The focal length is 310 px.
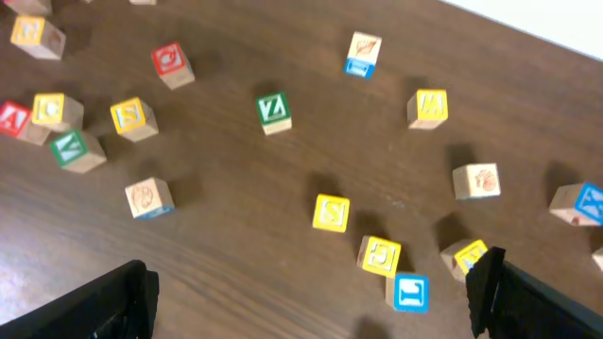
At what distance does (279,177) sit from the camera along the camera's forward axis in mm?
325

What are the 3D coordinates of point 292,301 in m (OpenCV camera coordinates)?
(-0.009, 0.130, 0.302)

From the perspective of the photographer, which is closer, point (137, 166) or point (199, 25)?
point (137, 166)

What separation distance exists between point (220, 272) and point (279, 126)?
0.160 metres

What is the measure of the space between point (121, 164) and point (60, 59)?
0.494 feet

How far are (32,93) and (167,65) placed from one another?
169 millimetres

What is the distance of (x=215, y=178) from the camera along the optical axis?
0.324m

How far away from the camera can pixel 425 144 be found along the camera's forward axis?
1.089 feet

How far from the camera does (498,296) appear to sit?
0.081 m

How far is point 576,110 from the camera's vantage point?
0.341 m

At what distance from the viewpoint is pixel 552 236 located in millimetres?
315

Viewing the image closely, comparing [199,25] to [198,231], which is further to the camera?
[199,25]

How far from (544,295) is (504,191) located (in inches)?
11.86

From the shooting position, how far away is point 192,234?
313 millimetres

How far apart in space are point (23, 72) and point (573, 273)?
63.1 centimetres

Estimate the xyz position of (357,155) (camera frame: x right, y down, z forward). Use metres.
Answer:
(0.060, -0.015, 0.329)

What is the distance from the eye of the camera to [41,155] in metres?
0.328

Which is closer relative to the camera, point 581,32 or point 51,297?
point 51,297

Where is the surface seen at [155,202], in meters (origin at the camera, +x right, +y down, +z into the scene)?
(-0.138, 0.031, 0.288)

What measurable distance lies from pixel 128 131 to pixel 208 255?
149 mm

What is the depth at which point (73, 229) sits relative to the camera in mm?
313
